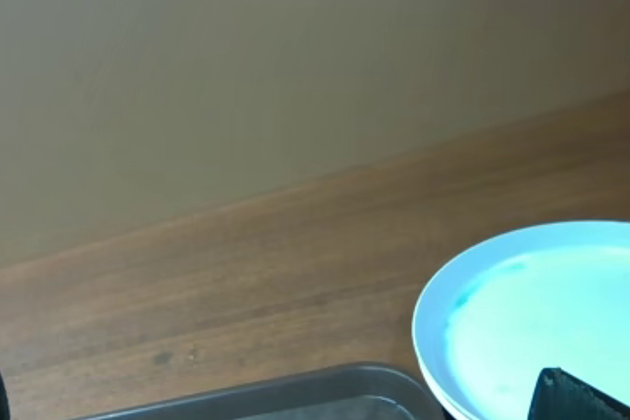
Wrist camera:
The round white shallow plate near [627, 303]: how far in front of the fingers, along the direction the hand points?
190 millimetres.
Say whether the round white shallow plate near [627, 303] is left of the gripper. (yes/no)
No.
